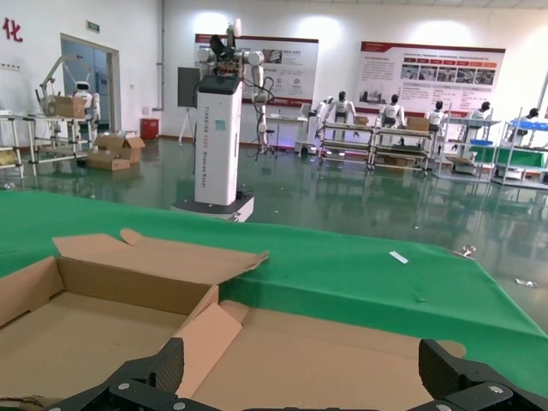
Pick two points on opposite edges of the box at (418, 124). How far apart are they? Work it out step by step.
Physical size: about 36.5 cm
Edges: (407, 123), (429, 125)
Apparent size = sqrt((429 - 407)^2 + (125 - 123)^2) = 22 px
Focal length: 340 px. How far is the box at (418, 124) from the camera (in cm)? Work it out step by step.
Depth = focal length * physical size / apparent size = 340 * 36.5 / 22 = 564.1 cm
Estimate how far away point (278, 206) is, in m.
3.48
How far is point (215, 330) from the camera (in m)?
0.37
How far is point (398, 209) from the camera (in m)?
3.75
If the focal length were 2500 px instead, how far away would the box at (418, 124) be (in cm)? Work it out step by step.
Depth = focal length * physical size / apparent size = 2500 * 36.5 / 22 = 4147.7 cm
